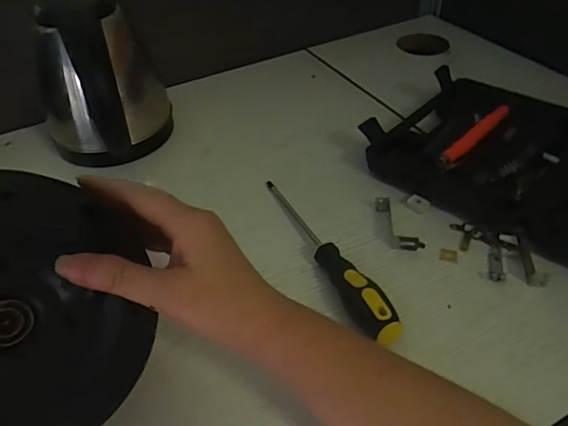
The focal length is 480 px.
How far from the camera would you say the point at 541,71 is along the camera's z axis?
0.66 m

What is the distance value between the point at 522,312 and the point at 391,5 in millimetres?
626

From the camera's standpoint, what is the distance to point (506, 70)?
0.68 m

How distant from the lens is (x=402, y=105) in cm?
63.5

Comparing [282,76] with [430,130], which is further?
[282,76]

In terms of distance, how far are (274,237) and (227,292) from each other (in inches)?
8.15

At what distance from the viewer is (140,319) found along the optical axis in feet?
0.91

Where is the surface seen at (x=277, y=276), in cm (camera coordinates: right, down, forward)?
(-0.6, 5.7, 43.2)

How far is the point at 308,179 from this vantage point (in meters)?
0.51

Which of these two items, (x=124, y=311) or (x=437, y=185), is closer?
(x=124, y=311)

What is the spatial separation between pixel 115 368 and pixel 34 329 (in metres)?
0.05

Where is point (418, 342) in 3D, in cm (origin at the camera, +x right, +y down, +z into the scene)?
(10.1, 9.7, 36.1)

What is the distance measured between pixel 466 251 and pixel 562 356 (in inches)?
4.57

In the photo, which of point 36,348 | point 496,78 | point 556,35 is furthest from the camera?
point 556,35

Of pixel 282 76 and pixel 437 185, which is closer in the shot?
pixel 437 185

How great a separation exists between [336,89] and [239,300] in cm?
47.2

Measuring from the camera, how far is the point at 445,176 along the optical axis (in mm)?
495

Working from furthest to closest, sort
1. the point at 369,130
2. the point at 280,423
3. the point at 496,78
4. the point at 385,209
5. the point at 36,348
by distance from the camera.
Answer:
the point at 496,78 > the point at 369,130 > the point at 385,209 > the point at 280,423 > the point at 36,348

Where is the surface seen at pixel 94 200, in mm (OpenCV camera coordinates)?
(-103, -7, 262)

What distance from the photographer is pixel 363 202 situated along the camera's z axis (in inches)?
19.14

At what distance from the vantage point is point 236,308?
257 millimetres

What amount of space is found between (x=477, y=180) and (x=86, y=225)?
38.3 cm

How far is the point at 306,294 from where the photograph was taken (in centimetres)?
41.1
